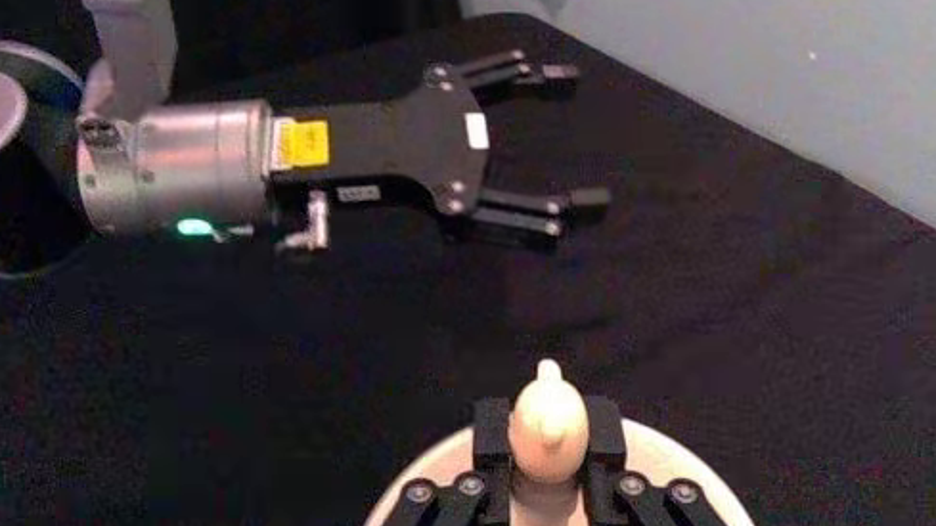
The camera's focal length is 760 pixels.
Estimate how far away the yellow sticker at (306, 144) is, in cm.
32.4
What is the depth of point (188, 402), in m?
0.39
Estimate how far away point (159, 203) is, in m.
0.31
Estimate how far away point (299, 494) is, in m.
0.34
